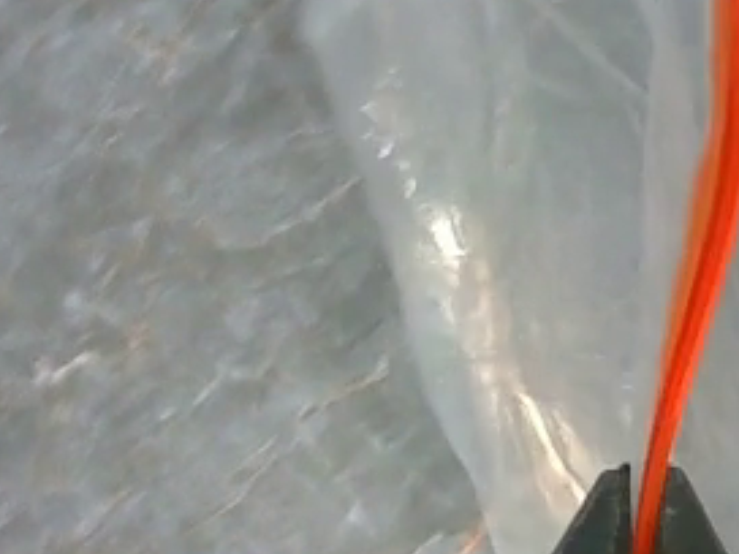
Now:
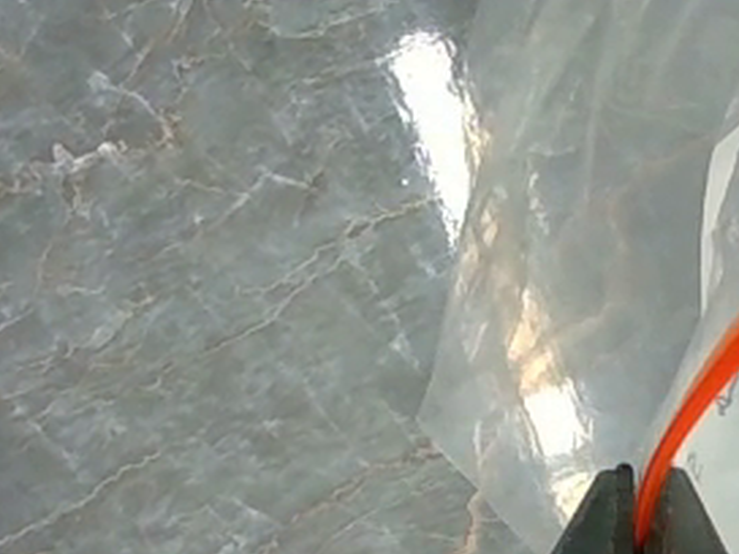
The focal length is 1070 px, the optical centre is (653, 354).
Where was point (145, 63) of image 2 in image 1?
[112, 282]
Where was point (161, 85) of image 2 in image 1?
[128, 300]
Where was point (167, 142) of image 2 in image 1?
[135, 349]
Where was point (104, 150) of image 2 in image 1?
[80, 361]
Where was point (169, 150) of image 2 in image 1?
[138, 356]
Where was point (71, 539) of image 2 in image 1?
out of view
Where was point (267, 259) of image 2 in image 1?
[230, 446]
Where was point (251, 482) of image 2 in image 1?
out of view
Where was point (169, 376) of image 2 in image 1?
out of view
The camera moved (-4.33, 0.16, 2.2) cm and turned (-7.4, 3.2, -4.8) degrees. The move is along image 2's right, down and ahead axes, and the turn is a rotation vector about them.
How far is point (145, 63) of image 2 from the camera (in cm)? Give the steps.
In image 1: (112, 282)
Lens distortion: small
With the camera's turn undone = (112, 282) rotated by (7.4, -3.2, 4.8) degrees = (37, 86)
Disparity in x = 37 - 145 = -108 px
Pixels from centre = 37 - 653 = -616 px
Depth = (focal length × move right - pixels from centre × move ahead) / disparity = (1070 × (-4.33) - (-616) × 2.2) / (-108) = (-4633.1 - (-1355.2)) / (-108) = -3277.9 / (-108) = 30.4 cm
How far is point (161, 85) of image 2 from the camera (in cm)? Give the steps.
In image 1: (128, 300)
Lens distortion: small
With the camera's turn undone = (128, 300) rotated by (7.4, -3.2, 4.8) degrees = (54, 107)
Disparity in x = 54 - 161 = -107 px
Pixels from centre = 54 - 653 = -599 px
Depth = (focal length × move right - pixels from centre × move ahead) / disparity = (1070 × (-4.33) - (-599) × 2.2) / (-107) = (-4633.1 - (-1317.8)) / (-107) = -3315.3 / (-107) = 31.0 cm
